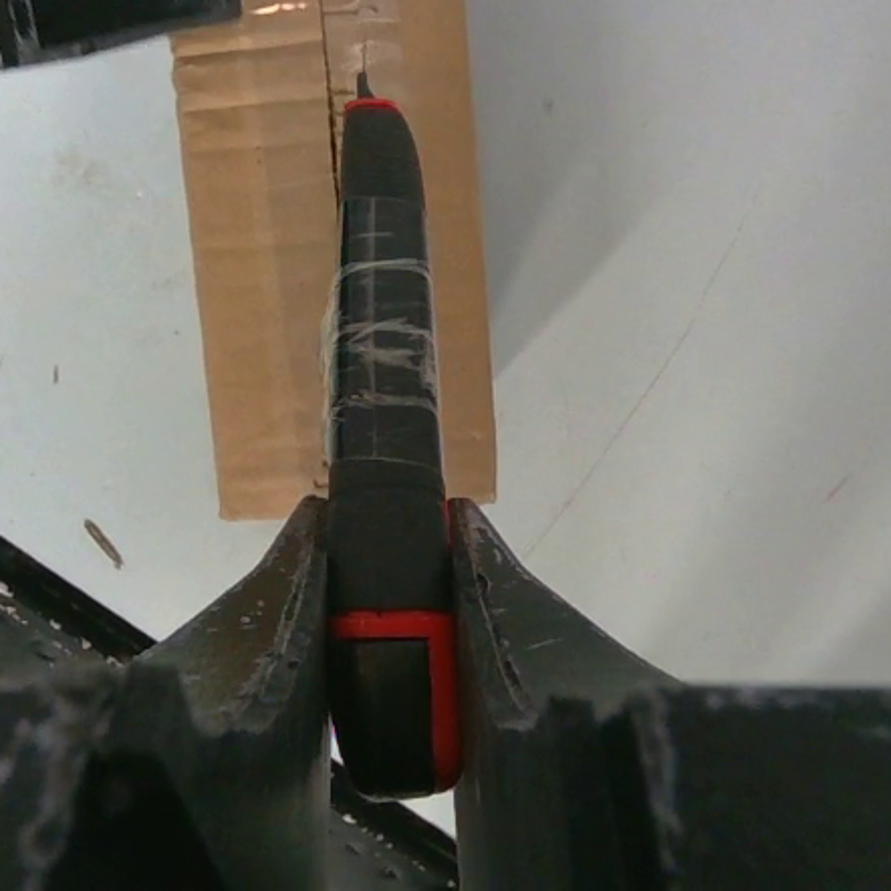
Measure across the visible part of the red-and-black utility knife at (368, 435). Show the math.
Real size: about 1.6 cm
Opposite edges: (330, 437), (439, 432)
Size in the image = sqrt((439 - 330)^2 + (437 - 432)^2) = 109 px
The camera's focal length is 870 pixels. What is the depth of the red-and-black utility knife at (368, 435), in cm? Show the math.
Distance from the camera = focal length * real size / size in the image = 870 * 1.6 / 109 = 12.8 cm
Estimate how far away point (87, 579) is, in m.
0.426
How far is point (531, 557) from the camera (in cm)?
44.0
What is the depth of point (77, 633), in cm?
43.1
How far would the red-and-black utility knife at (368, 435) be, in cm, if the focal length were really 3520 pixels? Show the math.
Distance from the camera = focal length * real size / size in the image = 3520 * 1.6 / 109 = 51.7 cm
